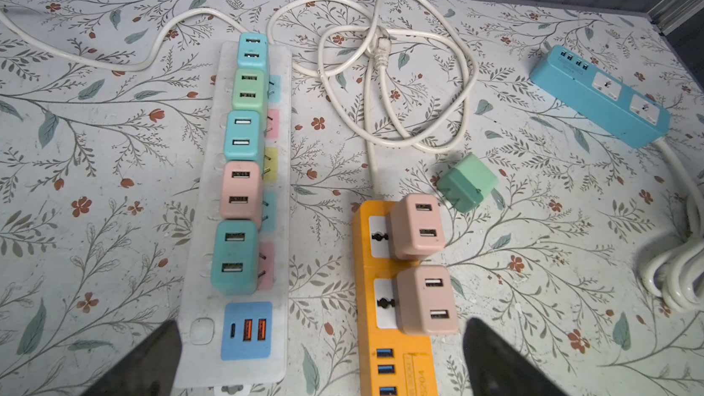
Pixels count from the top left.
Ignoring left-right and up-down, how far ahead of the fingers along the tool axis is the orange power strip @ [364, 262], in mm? approximately 116 mm
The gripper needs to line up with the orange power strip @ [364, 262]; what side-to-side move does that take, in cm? right: 3.6 cm
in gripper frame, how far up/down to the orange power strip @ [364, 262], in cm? down: 8.0 cm
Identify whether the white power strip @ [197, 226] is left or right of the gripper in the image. left
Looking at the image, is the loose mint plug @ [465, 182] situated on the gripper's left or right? right
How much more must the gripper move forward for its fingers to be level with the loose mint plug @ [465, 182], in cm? approximately 18.6 cm
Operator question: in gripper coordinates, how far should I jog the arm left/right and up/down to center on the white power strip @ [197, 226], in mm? left: 99 mm and down: 52 mm
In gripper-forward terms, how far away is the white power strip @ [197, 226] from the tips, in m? approximately 0.124 m
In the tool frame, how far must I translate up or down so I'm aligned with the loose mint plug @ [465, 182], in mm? down: 49 mm
